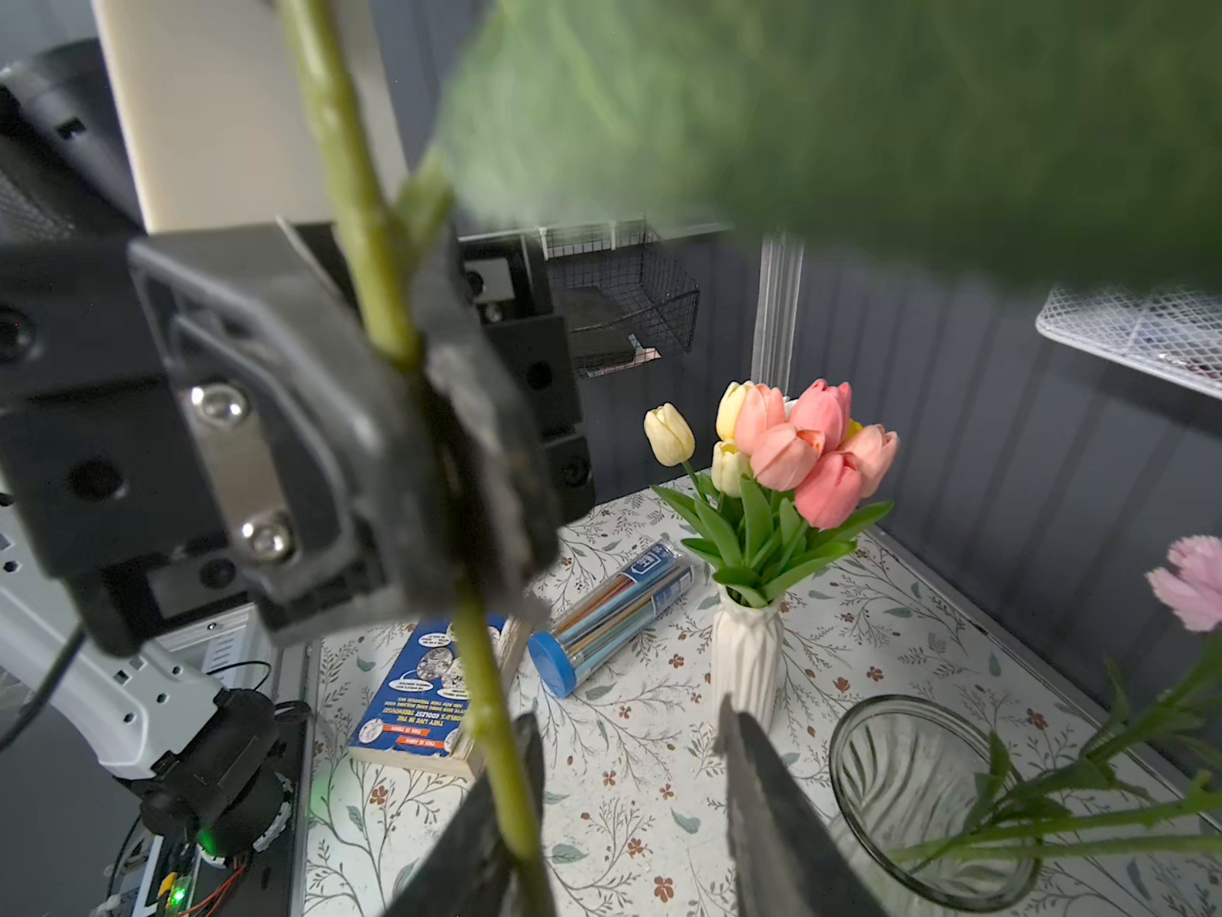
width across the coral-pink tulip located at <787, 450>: 3.4 centimeters
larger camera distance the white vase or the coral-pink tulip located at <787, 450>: the white vase
